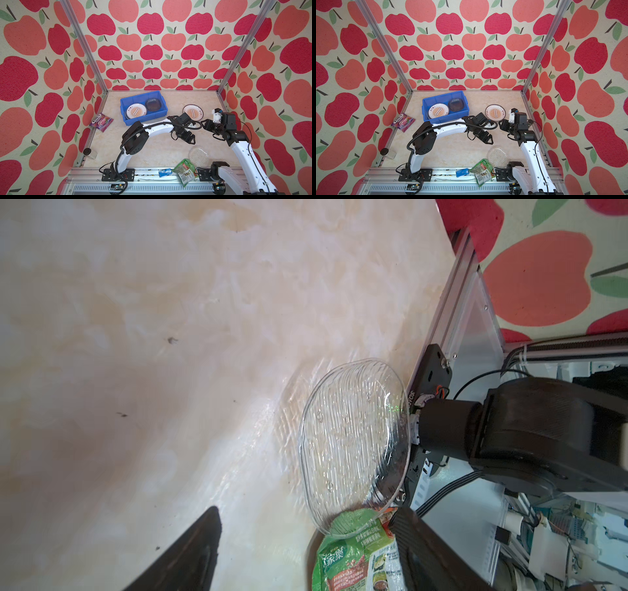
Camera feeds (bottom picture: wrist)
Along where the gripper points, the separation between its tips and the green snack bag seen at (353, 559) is 5.8 cm.
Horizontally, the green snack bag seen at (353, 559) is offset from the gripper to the right.
